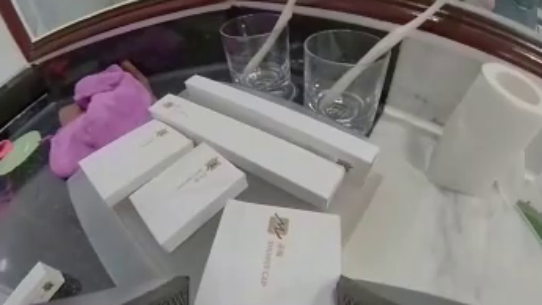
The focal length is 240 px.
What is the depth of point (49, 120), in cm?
34.9
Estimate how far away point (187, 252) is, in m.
0.140
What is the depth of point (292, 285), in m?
0.105
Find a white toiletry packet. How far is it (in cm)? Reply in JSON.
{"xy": [183, 198], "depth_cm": 15.4}
